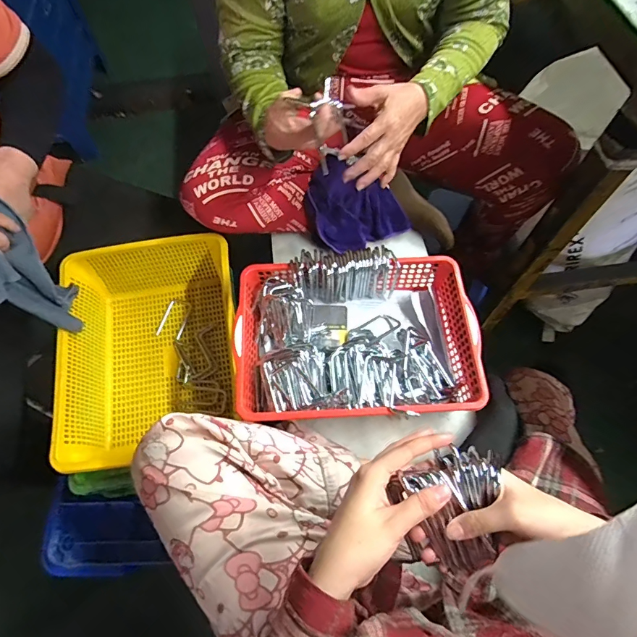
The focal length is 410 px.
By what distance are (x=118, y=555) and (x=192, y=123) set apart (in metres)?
2.121

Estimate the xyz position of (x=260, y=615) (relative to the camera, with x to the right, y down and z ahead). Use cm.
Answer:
(-6.2, 31.8, 43.4)

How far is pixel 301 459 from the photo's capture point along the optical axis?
0.537 metres

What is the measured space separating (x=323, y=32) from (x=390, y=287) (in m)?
0.428

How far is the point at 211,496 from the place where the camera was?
1.559 ft

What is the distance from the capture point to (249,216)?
27.99 inches

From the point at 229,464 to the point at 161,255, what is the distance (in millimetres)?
486

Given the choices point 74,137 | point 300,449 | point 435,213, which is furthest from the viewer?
point 74,137

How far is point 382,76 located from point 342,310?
1.394ft

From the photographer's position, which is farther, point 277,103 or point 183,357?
point 183,357

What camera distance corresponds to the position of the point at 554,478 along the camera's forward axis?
1.758 ft

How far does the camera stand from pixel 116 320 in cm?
83.2

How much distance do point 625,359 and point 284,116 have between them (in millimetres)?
1181

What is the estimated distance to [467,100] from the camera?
74.2 cm

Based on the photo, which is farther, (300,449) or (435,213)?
(435,213)

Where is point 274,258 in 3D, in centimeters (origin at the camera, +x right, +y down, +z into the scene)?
(-8.8, -12.0, 81.6)

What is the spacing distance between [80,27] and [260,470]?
2026 mm

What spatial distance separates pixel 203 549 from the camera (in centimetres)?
46.0

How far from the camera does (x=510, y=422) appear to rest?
0.606 meters

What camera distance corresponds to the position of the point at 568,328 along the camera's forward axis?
120.9 centimetres

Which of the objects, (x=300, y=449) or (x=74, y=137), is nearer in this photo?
(x=300, y=449)

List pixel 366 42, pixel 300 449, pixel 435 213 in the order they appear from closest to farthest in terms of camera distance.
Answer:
pixel 300 449, pixel 366 42, pixel 435 213

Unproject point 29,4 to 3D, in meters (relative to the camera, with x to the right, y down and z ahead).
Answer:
(-0.880, -0.955, 1.235)
